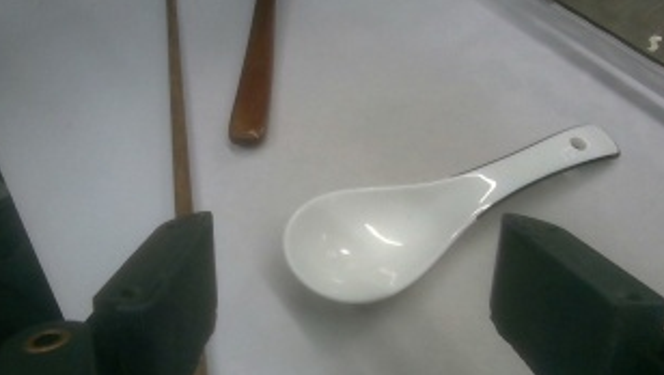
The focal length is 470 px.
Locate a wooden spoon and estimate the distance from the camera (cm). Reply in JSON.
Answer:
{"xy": [255, 50], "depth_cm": 21.9}

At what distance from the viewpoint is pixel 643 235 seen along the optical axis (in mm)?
170

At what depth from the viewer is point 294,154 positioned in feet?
0.647

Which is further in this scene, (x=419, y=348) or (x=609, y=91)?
(x=609, y=91)

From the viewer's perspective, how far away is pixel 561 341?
0.079m

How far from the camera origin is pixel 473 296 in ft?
0.536

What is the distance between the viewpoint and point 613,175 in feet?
0.600

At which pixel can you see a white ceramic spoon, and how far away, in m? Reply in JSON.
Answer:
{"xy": [384, 238], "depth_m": 0.163}

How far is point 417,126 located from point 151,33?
14.3cm

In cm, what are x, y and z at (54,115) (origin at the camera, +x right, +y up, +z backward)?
(-13.1, 3.4, -21.7)

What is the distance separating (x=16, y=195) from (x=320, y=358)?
0.149 metres

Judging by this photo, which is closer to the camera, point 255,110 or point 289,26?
point 255,110

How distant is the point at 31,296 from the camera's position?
23.7cm

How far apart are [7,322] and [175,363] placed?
0.222 meters

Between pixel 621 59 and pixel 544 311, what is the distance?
173mm

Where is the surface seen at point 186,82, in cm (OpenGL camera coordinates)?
(-6.9, 4.9, -22.1)

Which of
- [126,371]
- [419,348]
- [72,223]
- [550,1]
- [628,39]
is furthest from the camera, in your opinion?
[550,1]

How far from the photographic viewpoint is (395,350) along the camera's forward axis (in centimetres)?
15.6

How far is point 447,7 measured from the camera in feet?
0.767
